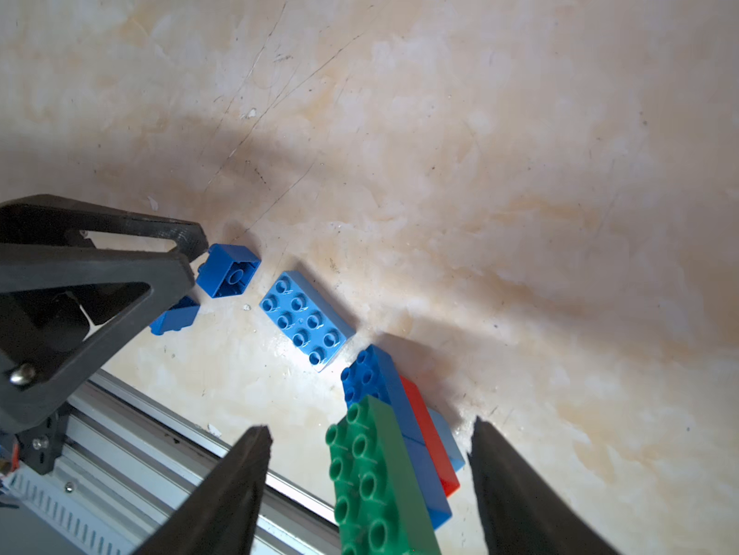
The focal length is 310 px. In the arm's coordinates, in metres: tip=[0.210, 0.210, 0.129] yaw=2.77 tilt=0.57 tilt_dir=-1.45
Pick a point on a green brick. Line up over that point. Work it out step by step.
Green brick: at (383, 519)
Where the gripper would land: (419, 359)
Gap right in the picture ~ -0.001 m
Gap up in the picture ~ -0.035 m
Picture right, in the arm's axes = (cos(yaw), sin(yaw)) = (cos(2.77), sin(2.77)) = (-0.932, 0.363)
Picture up, in the arm's axes = (-sin(yaw), cos(yaw)) = (-0.363, -0.932)
Move = gap right * picture right + gap up * picture up = -0.001 * (-0.932, 0.363) + (-0.035) * (-0.363, -0.932) = (0.014, 0.032) m
Goal = tip + move = (0.210, 0.210) + (0.014, 0.032) = (0.224, 0.242) m
Length of the move = sqrt(0.014**2 + 0.032**2) = 0.035 m
Lined up before the move (within 0.02 m)? 0.035 >= 0.02, so no
